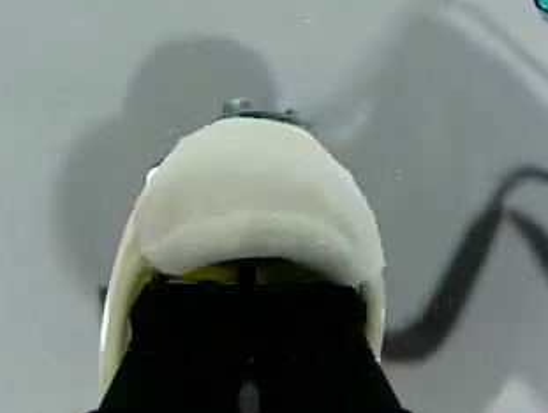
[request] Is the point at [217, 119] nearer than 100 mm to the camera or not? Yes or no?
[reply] no
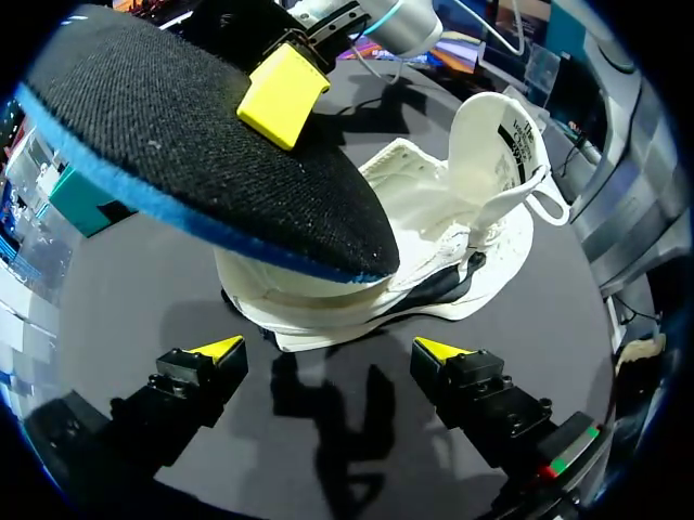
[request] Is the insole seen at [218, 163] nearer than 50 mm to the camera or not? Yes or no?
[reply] yes
